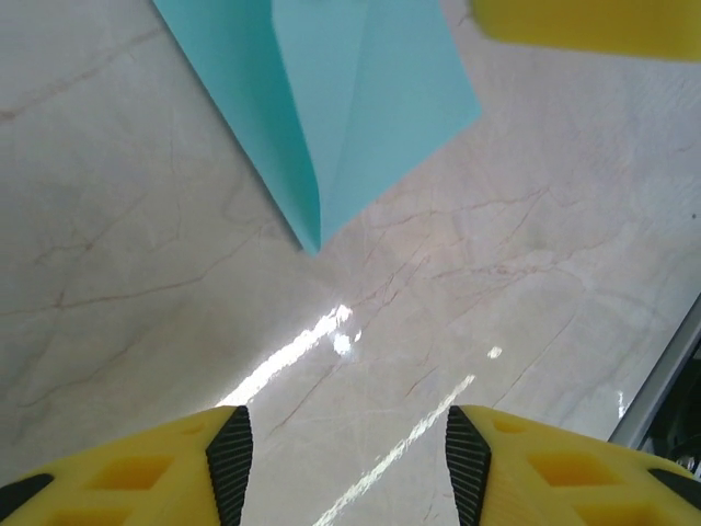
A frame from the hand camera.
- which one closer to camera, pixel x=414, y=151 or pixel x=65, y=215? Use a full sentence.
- Of pixel x=414, y=151 and pixel x=65, y=215, the lower depth value goes to pixel x=65, y=215.
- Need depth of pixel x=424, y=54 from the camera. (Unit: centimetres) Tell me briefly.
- The image puts pixel x=424, y=54 at a depth of 14.8cm.
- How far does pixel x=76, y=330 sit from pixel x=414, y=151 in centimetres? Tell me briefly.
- Pixel x=76, y=330 lies at a distance from pixel x=414, y=151 of about 11.3cm.
